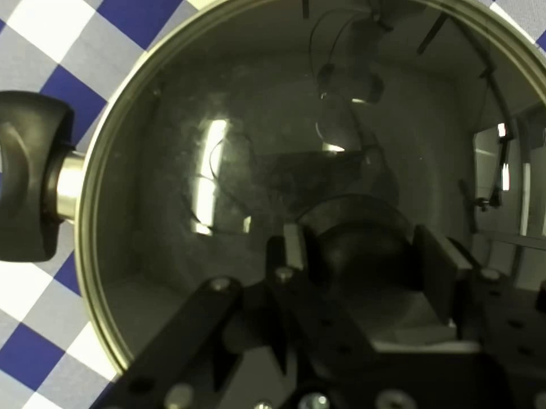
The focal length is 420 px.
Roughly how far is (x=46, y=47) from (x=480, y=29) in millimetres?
267

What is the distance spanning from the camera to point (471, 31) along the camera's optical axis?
188mm

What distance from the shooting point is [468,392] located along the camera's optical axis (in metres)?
0.08

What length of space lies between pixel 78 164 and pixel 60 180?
11 millimetres

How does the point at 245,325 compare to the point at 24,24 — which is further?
the point at 24,24

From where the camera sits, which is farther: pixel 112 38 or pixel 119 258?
pixel 112 38

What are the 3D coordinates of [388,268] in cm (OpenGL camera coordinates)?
(4.3, -2.4, -15.3)

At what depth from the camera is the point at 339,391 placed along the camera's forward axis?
0.256 ft

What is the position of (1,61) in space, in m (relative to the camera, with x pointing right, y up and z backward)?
(-0.184, 0.097, -0.287)

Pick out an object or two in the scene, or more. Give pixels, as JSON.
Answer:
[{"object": "lid", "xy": [327, 162]}]

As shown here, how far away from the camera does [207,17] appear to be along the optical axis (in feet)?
0.59

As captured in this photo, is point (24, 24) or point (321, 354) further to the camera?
point (24, 24)

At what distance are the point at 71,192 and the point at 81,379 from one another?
20.4 cm

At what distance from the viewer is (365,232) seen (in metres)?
0.16

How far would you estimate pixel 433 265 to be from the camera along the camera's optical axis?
0.15 m

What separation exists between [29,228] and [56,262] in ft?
0.42

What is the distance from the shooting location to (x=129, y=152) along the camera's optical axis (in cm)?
20.1

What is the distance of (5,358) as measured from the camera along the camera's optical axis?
1.086ft
